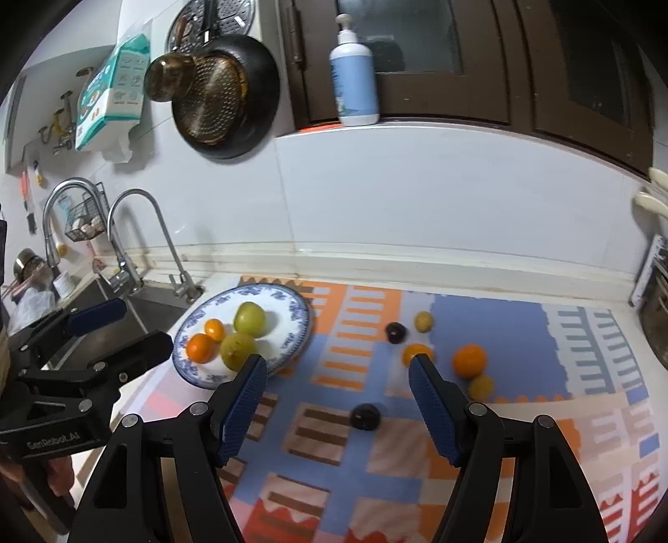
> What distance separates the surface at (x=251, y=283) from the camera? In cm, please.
about 46.1 centimetres
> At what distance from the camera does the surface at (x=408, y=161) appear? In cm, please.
about 31.7 centimetres
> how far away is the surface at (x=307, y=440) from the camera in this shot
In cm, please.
about 22.1 centimetres
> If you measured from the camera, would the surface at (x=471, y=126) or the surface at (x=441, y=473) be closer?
the surface at (x=441, y=473)
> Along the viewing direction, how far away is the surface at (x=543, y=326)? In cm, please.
about 28.9 centimetres
